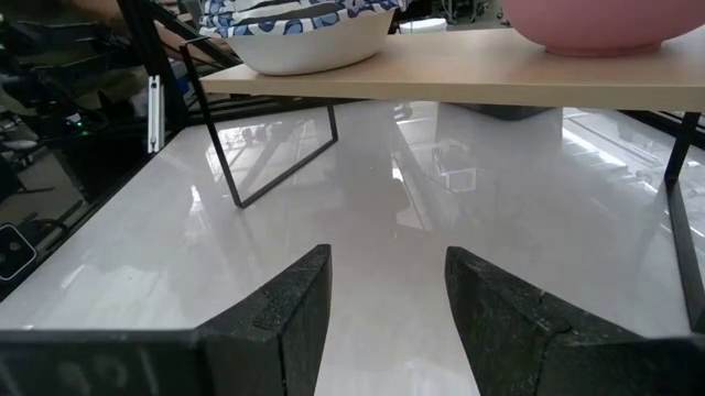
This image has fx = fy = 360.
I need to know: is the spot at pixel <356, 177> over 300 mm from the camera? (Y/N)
Y

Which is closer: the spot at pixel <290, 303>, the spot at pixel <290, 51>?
The spot at pixel <290, 303> is nearer.

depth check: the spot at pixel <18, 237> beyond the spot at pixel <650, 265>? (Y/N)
Y

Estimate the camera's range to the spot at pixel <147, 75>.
Its depth is about 647 mm.

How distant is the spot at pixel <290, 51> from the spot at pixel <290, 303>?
Roughly 245 mm.

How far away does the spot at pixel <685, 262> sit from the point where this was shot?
It's 273 mm away.

